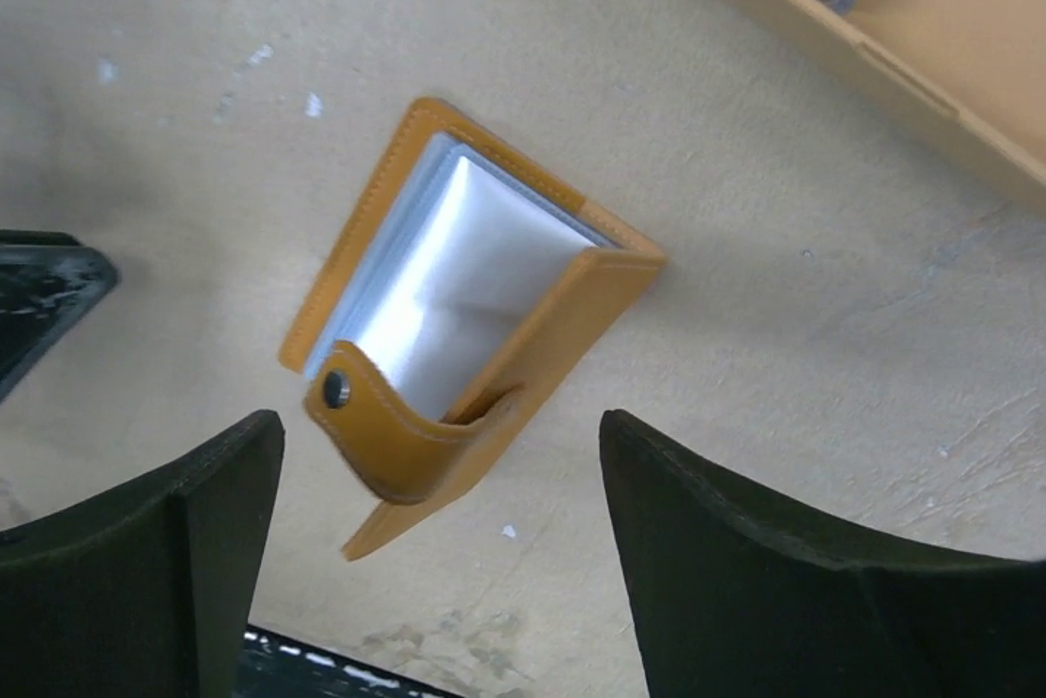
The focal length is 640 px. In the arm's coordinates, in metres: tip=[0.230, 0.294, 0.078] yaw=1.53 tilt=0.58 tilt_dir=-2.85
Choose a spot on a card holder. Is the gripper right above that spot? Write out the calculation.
Card holder: at (483, 273)
Where the gripper would land: (439, 422)
Offset right in the picture ≈ -0.001 m
Offset up in the picture ≈ 0.021 m
Picture right, in the arm's axes = (cos(yaw), sin(yaw)) = (cos(1.53), sin(1.53)) = (0.041, 0.999)
Picture up, in the arm's axes = (-sin(yaw), cos(yaw)) = (-0.999, 0.041)
Move = offset right × picture right + offset up × picture up = -0.001 × (0.041, 0.999) + 0.021 × (-0.999, 0.041) = (-0.021, 0.000) m
Target = tip + move = (0.230, 0.294) + (-0.021, 0.000) = (0.209, 0.294) m
Distance to move = √((-0.021)² + 0.000²) = 0.021 m
Lined up (within 0.02 m)? 0.021 ≥ 0.02, so no
